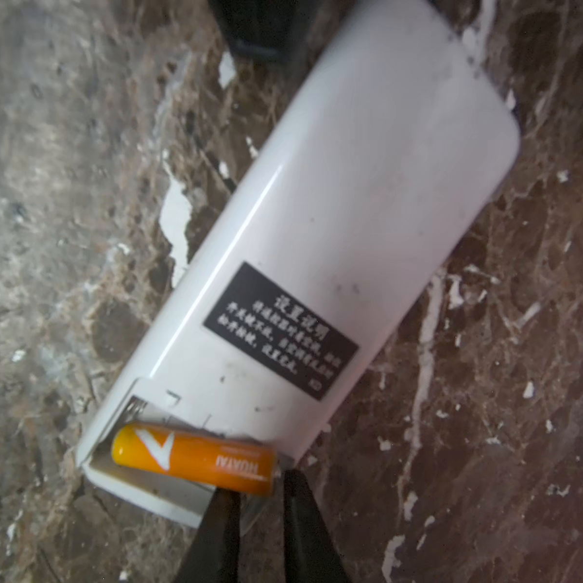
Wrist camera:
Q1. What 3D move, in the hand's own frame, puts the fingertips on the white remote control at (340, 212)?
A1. Right 2.0 cm, up 7.1 cm, forward 1.3 cm.

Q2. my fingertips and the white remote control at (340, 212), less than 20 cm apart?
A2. Yes.

